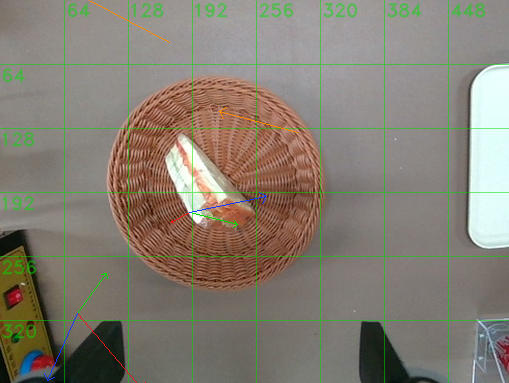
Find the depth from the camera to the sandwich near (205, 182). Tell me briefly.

It's about 49.5 centimetres away.

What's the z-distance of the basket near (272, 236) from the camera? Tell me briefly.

It's roughly 59.7 centimetres from the lens.

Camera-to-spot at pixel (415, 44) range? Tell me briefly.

54.5 centimetres from the camera.

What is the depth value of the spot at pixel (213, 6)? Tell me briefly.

About 55.2 centimetres from the camera.

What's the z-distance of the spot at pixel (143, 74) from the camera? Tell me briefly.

Its depth is about 57.6 centimetres.

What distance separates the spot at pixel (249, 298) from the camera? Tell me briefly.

Somewhere near 63.8 centimetres.

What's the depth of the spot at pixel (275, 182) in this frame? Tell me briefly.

It's roughly 58.4 centimetres from the lens.

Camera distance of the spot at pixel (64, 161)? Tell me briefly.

The depth is 60.9 centimetres.

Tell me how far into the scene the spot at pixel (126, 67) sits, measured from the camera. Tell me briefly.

57.6 centimetres, roughly.

